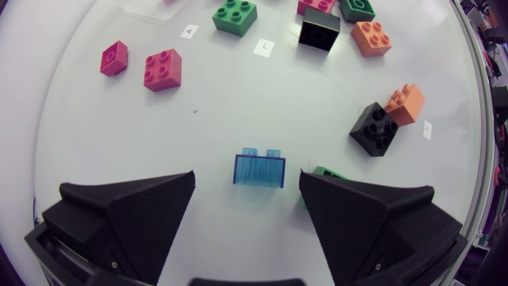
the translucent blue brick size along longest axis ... 31 mm
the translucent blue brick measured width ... 19 mm
